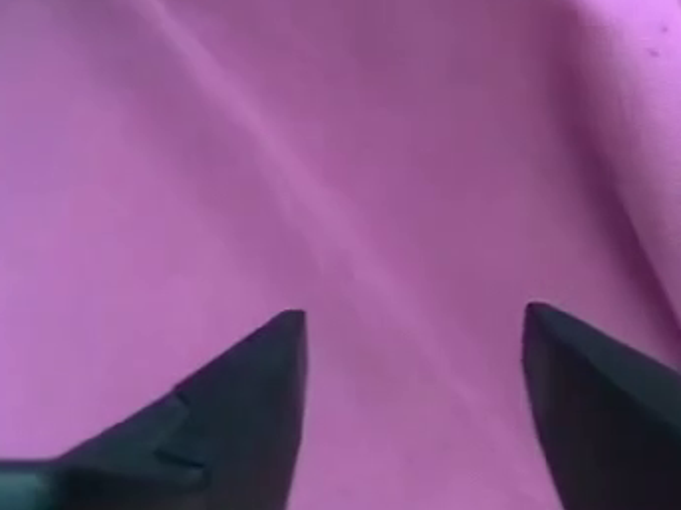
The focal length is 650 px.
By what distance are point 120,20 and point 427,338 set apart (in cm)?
10.4

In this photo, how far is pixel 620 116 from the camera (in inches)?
5.75

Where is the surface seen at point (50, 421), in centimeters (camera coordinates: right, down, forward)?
(-6.4, 3.7, 14.5)

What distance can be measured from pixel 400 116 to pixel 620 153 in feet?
0.172

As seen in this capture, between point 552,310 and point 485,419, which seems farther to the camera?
point 485,419

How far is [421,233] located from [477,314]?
0.023m

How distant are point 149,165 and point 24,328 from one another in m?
0.046

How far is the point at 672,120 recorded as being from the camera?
14.3 cm

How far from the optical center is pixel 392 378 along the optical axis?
147 millimetres

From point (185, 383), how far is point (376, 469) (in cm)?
8.0

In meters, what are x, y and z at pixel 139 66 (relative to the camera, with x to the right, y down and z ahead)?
(-0.047, -0.044, 0.151)

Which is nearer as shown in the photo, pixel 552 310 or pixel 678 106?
pixel 552 310

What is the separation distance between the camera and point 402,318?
0.149 m

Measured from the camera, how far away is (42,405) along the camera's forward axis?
0.476 feet

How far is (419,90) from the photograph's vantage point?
0.154 metres

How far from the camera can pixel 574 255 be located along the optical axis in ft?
0.496

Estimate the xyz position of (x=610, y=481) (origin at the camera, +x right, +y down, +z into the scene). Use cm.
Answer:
(3.3, 2.7, 7.7)

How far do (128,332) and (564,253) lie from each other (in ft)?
0.337

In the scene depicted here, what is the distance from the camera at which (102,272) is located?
0.147 m

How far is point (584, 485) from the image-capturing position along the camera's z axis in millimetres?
84

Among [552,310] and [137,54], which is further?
[137,54]
